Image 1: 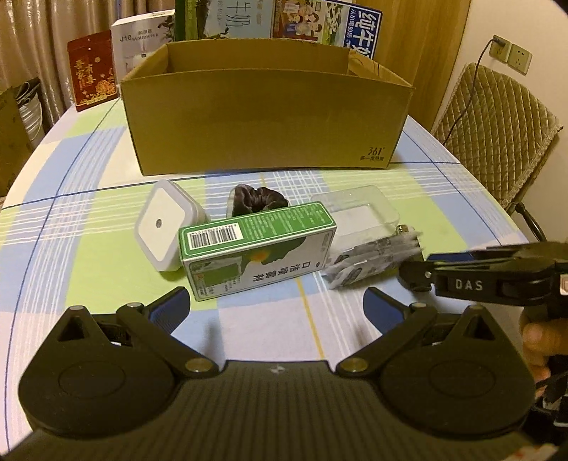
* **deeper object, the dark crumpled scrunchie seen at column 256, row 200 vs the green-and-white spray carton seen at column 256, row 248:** dark crumpled scrunchie
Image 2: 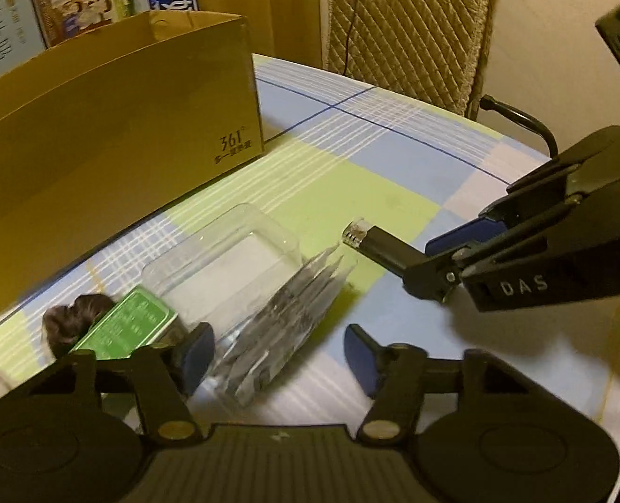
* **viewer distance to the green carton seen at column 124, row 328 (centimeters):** 13.1
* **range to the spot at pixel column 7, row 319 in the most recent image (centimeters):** 19.3
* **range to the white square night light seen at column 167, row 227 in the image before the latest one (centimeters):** 19.9
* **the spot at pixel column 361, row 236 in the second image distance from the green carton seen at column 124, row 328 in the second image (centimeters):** 15.1
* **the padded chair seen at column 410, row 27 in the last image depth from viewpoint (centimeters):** 66.7
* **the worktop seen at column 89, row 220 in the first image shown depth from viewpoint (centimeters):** 24.6
